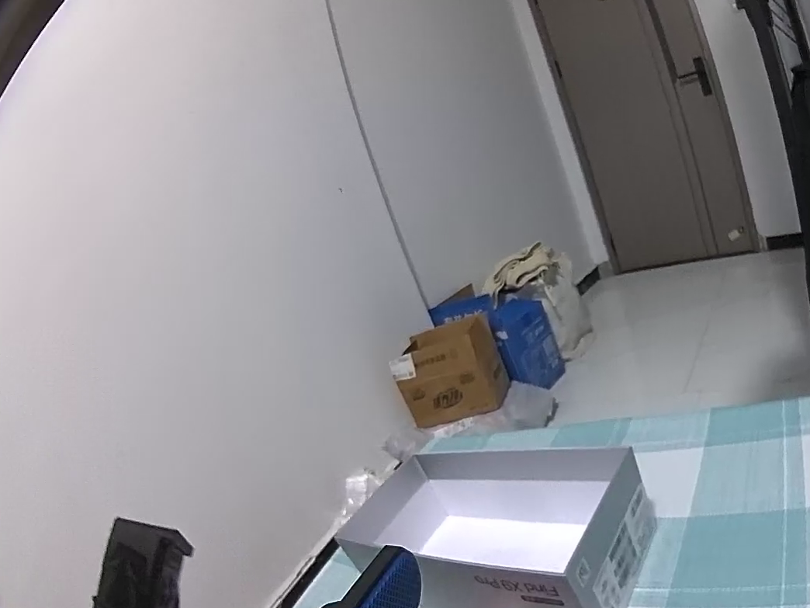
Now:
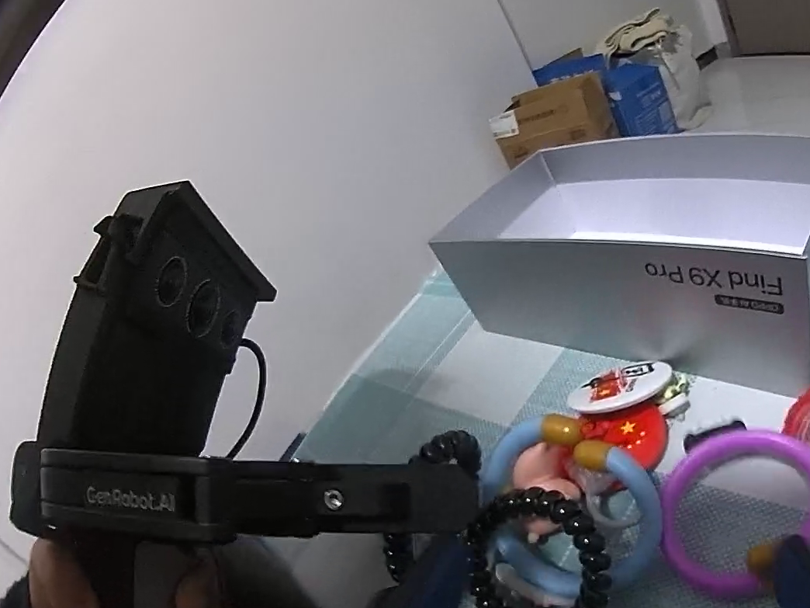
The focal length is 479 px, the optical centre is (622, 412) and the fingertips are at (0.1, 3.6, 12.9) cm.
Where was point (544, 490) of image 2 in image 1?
out of view
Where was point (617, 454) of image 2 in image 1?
out of view
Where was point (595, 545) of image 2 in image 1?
out of view
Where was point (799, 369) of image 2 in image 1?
out of view
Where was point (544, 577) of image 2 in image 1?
out of view
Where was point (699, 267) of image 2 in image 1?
[506, 580]
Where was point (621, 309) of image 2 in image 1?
[469, 596]
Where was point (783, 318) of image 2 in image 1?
out of view
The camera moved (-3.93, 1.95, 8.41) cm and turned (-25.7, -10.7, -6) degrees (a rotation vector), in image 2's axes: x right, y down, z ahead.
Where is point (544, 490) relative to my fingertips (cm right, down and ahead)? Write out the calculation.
Same point in image 1: out of view, so can't triangulate
Depth by eye ≈ 13.3 cm
Right of the camera = (x - centre x) * depth / focal length = (544 - 622) * 13.3 / 479 = -2.2 cm
Down from the camera = (y - centre y) * depth / focal length = (490 - 412) * 13.3 / 479 = 2.2 cm
From the fingertips = (right, down, depth) - fingertips = (-2.2, 2.2, 13.3) - (0.1, 3.6, 12.9) = (-2.3, -1.4, 0.4) cm
Would closing now pinch that exact spot? maybe
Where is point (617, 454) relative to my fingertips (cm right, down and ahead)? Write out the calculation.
Same point in image 1: out of view, so can't triangulate
Depth by eye ≈ 13.7 cm
Right of the camera = (x - centre x) * depth / focal length = (617 - 622) * 13.7 / 479 = -0.1 cm
Down from the camera = (y - centre y) * depth / focal length = (454 - 412) * 13.7 / 479 = 1.2 cm
From the fingertips = (right, down, depth) - fingertips = (-0.1, 1.2, 13.7) - (0.1, 3.6, 12.9) = (-0.2, -2.4, 0.8) cm
Would closing now pinch that exact spot? no
